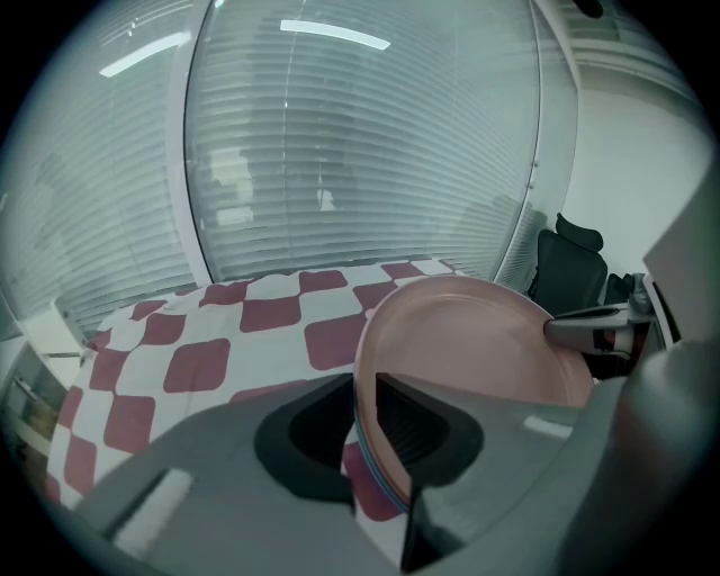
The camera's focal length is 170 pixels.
Q1. Assess if the spot at (378,302) is at a larger distance from the camera than the spot at (223,389). Answer in JSON.
A1. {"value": true}

Q2. The pink bowl at (485,349) is how far from the camera? Report lengths in cm. Answer in JSON.
A2. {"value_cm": 15}

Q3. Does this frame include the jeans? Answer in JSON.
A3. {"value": false}

Q4. What's the camera's distance to the spot at (416,278)? Report lengths in cm. Answer in JSON.
A4. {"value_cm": 34}

